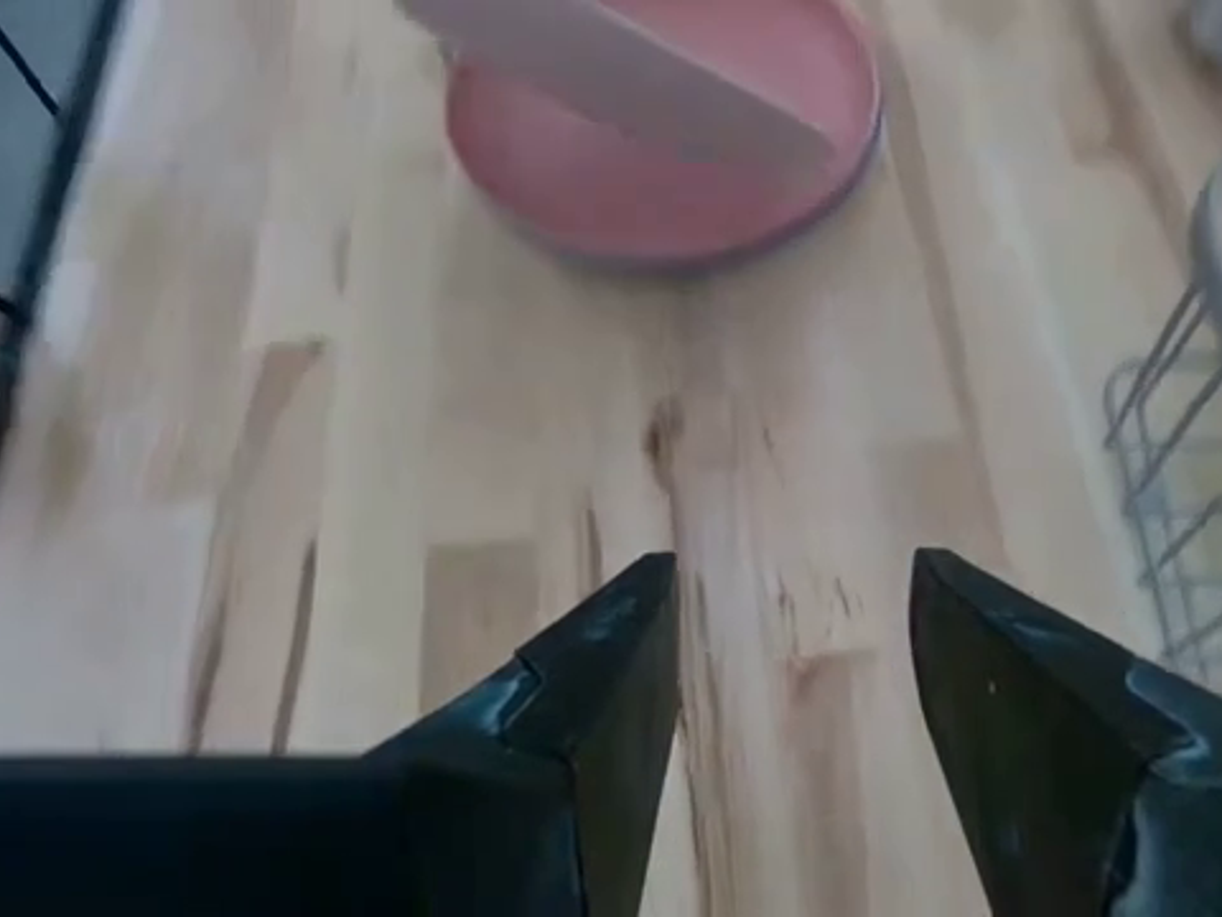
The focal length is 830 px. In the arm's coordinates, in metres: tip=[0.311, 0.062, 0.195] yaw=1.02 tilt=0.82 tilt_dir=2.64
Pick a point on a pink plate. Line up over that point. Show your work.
Pink plate: pixel (635, 207)
Spot straight below the gripper: (778, 768)
Gap right in the image ≈ -0.058 m
Gap up in the image ≈ 0.240 m
Image right, in the arm's axes = (cos(yaw), sin(yaw)) = (cos(1.02), sin(1.02)) = (0.523, 0.852)
Image up, in the arm's axes = (-sin(yaw), cos(yaw)) = (-0.852, 0.523)
Move = gap right * image right + gap up * image up = -0.058 * (0.523, 0.852) + 0.240 * (-0.852, 0.523) = (-0.235, 0.076) m
Target = tip + move = (0.311, 0.062) + (-0.235, 0.076) = (0.076, 0.138) m
Length of the move = sqrt((-0.235)^2 + 0.076^2) = 0.247 m
Lined up already (within 0.02 m)? 0.247 >= 0.02, so no
